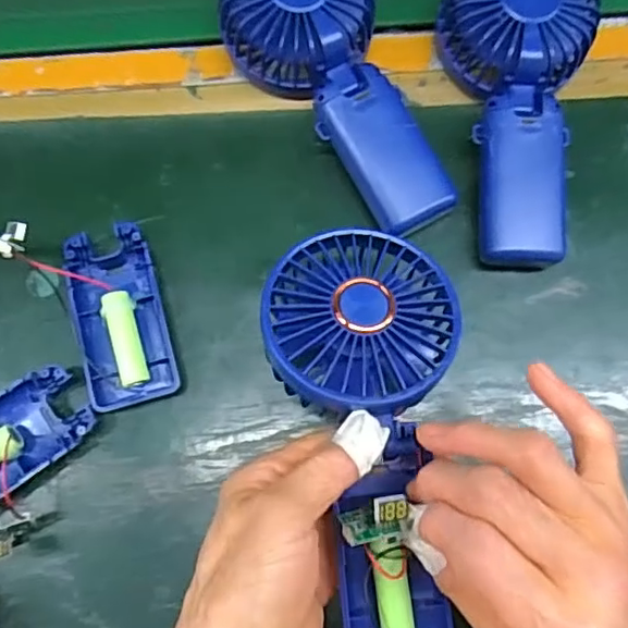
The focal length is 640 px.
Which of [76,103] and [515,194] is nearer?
[515,194]

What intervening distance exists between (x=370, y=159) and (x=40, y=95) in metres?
0.20

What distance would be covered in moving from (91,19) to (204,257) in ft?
2.17

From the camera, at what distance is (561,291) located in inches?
13.54

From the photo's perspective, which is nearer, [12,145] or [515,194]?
[515,194]

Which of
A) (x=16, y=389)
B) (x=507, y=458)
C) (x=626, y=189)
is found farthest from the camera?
(x=626, y=189)

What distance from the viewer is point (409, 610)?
262 millimetres

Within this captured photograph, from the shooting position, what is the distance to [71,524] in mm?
324

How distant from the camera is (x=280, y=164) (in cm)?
36.2

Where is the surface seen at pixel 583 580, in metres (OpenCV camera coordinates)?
(0.088, 0.086, 0.206)

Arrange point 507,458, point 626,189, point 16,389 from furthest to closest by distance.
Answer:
point 626,189, point 16,389, point 507,458

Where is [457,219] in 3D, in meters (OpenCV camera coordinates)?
(0.083, -0.054, 0.362)

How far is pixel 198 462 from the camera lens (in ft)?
1.06

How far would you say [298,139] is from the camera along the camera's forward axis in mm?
363

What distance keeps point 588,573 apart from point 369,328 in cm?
12.0

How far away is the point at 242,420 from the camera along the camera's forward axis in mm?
329

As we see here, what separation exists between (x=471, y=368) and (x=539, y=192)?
0.10 metres

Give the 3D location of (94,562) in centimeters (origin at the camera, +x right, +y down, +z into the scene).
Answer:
(-10.7, 12.0, 31.6)

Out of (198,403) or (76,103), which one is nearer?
(198,403)

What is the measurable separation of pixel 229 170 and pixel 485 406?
0.631 feet

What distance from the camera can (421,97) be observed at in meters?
0.37

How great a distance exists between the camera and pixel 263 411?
0.33 m

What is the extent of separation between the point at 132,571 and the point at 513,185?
0.27 m
